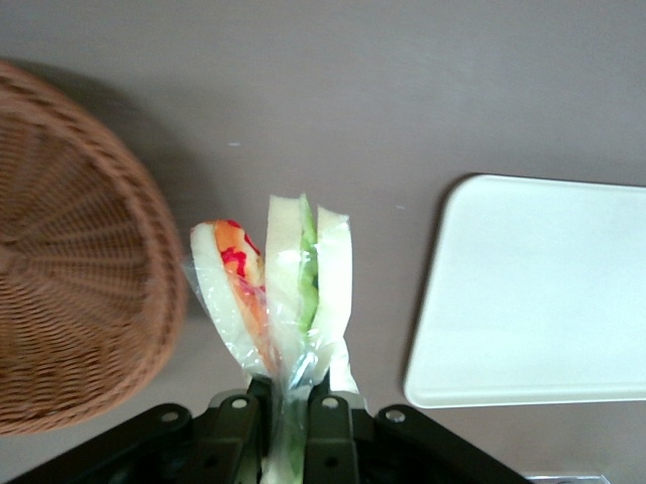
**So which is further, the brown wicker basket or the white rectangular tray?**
white rectangular tray

